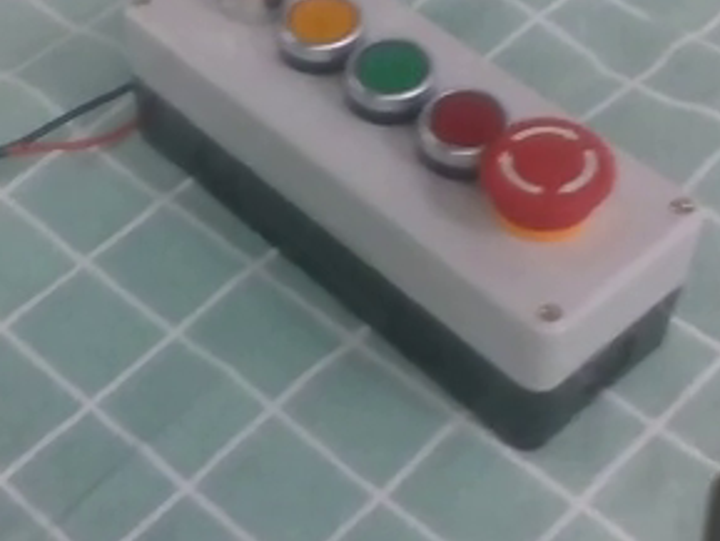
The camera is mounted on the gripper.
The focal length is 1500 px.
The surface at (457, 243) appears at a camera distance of 459 millimetres.
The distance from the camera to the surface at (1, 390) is 502 millimetres.
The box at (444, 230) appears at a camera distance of 462 millimetres.
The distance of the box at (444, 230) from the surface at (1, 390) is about 162 millimetres.
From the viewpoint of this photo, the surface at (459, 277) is 454 millimetres away.
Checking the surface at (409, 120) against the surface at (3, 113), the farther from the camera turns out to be the surface at (3, 113).
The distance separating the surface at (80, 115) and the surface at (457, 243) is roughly 191 millimetres.
